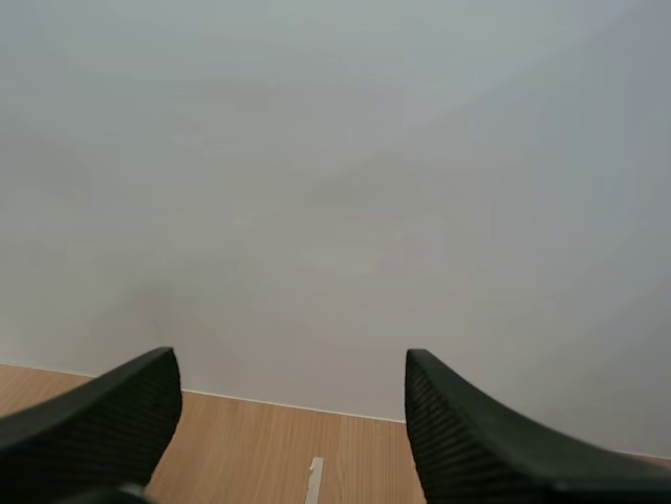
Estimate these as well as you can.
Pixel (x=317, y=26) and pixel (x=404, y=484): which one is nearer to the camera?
Pixel (x=317, y=26) is nearer the lens.
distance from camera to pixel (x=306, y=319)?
Around 403 mm.
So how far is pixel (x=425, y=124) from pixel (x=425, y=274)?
Roughly 131 mm in a straight line.
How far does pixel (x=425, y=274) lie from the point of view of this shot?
The camera is 351 mm from pixel (x=425, y=274).
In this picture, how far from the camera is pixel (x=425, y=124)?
Depth: 275 mm.
